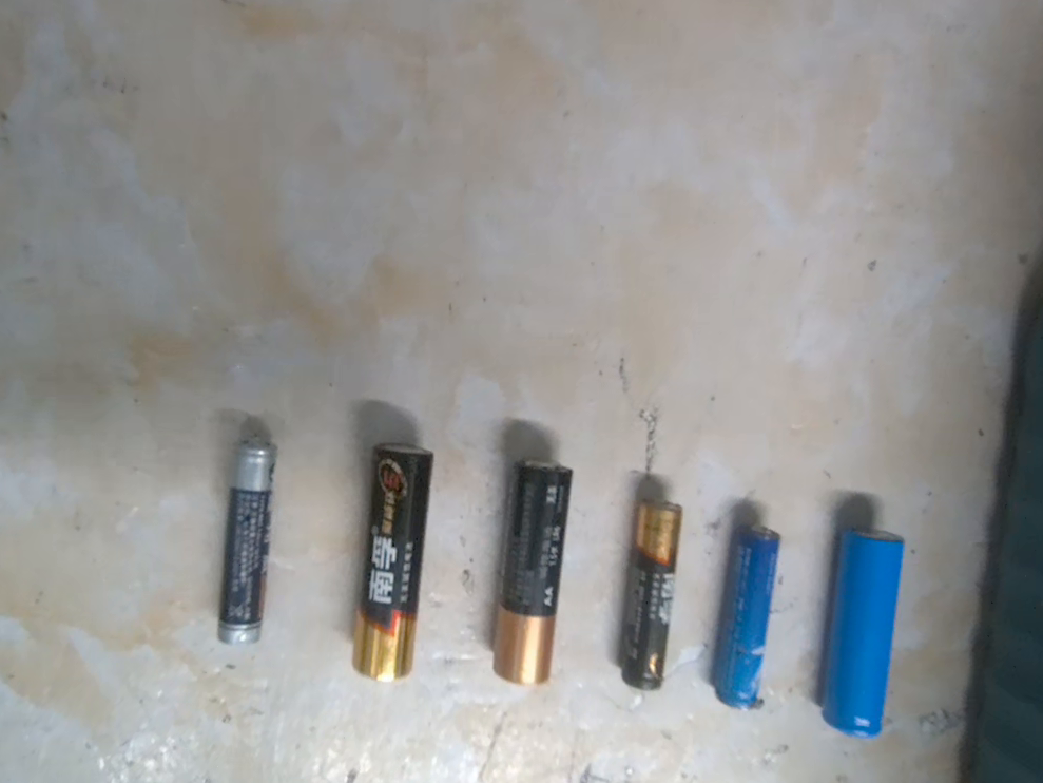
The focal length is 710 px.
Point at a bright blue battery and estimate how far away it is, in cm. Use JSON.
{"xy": [871, 553], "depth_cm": 17.6}
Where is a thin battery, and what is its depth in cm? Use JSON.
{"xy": [246, 553], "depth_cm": 15.6}
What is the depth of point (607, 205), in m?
0.169
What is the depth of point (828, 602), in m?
0.188
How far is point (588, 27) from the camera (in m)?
0.164
